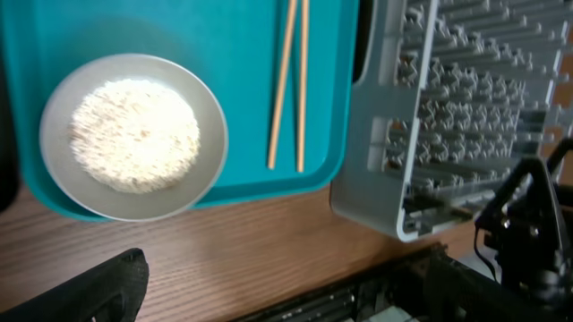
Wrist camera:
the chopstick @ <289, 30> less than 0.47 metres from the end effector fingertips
Yes.

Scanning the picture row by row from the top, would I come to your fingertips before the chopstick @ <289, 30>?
No.

